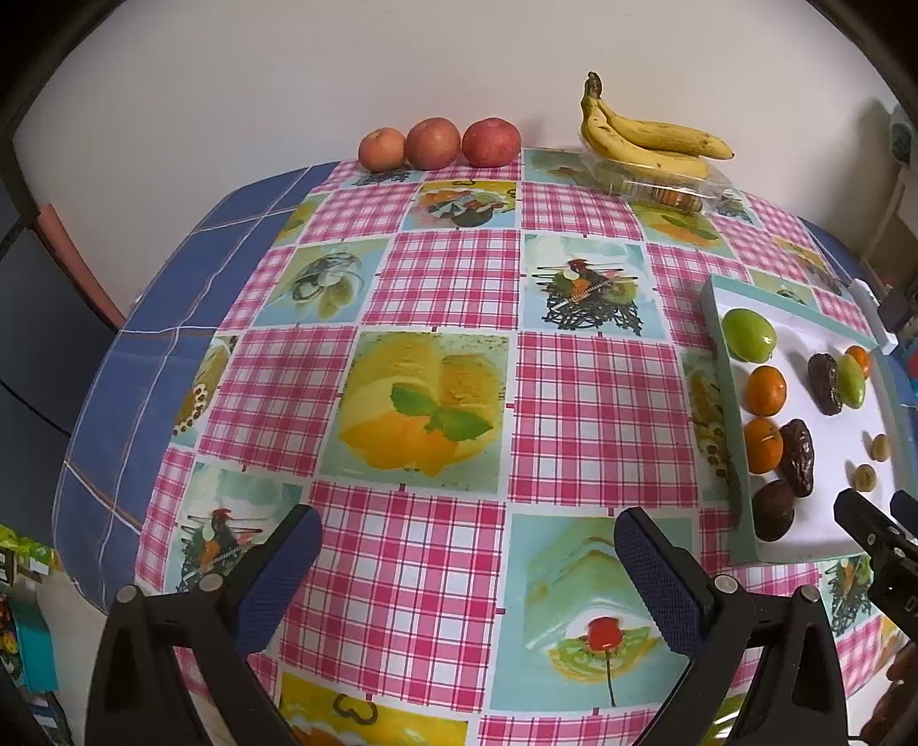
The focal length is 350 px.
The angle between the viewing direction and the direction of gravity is 34 deg.
